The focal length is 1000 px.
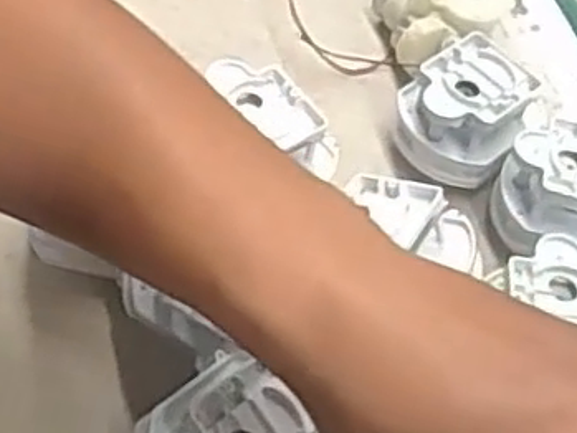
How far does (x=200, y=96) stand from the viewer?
0.30 metres

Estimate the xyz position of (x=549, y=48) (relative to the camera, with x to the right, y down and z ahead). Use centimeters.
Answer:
(14.4, -9.3, 56.1)

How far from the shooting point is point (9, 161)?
29.0 centimetres

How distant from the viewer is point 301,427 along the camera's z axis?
14.30 inches

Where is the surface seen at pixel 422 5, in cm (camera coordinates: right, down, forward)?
(6.9, -11.0, 52.4)

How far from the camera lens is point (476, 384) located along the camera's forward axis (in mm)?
259

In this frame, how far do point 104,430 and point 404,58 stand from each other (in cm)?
24.5

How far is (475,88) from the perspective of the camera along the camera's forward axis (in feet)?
1.52

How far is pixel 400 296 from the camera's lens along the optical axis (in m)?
0.27

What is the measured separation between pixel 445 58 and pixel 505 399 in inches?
9.73

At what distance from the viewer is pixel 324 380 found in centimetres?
26.6

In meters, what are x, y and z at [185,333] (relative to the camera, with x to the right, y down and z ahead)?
(-0.041, 0.046, 0.395)

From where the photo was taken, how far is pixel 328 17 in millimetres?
567

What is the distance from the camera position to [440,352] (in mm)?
263
